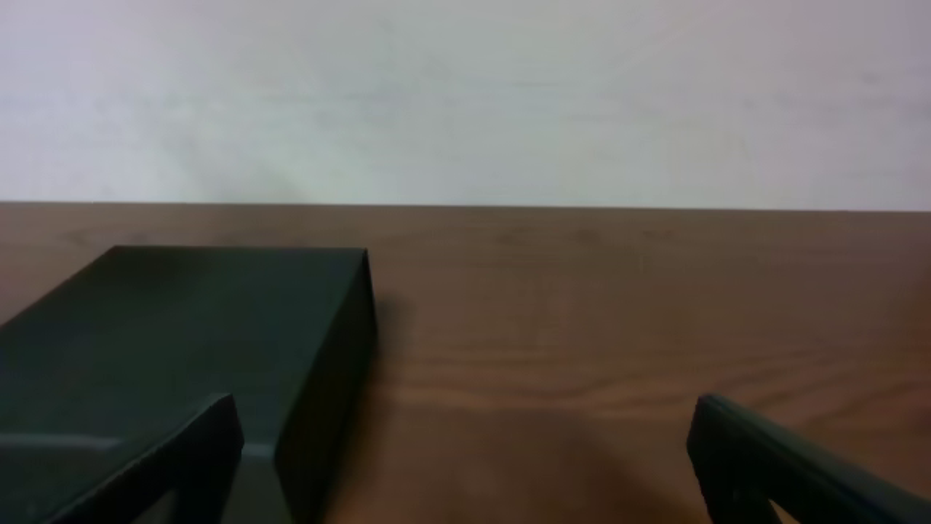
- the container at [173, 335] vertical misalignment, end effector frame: Down 8 cm
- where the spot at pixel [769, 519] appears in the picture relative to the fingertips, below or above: Below
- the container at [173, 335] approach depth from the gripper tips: 15 cm
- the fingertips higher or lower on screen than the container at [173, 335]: Lower
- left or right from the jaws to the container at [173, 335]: Left
